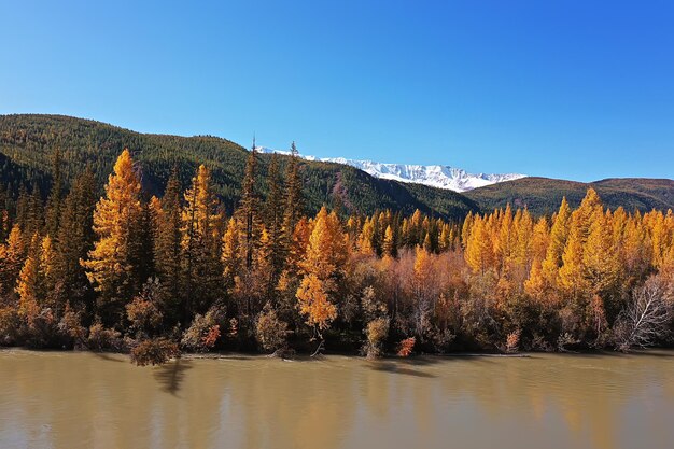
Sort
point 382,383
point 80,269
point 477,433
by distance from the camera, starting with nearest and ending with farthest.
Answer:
1. point 477,433
2. point 382,383
3. point 80,269

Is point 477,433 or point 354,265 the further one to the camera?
point 354,265

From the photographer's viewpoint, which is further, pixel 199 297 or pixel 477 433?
pixel 199 297

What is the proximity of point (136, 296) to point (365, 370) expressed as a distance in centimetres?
2058

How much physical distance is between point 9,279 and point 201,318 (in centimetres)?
2300

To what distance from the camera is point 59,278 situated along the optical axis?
41.2 m

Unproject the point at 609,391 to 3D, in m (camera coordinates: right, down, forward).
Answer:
(19.69, 12.04, 33.78)

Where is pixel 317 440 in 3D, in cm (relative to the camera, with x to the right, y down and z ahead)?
(-98, 1062, 2298)

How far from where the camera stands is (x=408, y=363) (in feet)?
133

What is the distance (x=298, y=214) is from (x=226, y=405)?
2622 centimetres

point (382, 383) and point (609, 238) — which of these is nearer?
point (382, 383)

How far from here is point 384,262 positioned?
59719 mm

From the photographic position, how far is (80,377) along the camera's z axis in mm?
31844

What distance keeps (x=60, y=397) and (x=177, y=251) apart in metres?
17.2

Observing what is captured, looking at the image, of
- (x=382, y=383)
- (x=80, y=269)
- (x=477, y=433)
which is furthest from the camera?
(x=80, y=269)

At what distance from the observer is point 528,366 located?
1607 inches

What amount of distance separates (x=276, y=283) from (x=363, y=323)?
9145 millimetres

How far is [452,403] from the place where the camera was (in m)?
30.2

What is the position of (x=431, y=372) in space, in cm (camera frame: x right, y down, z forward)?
(764, 1196, 3797)

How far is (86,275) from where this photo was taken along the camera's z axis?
138 feet

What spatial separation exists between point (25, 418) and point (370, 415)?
18.2 meters

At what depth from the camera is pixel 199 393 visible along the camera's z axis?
29.8 m

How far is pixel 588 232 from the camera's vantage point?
2381 inches
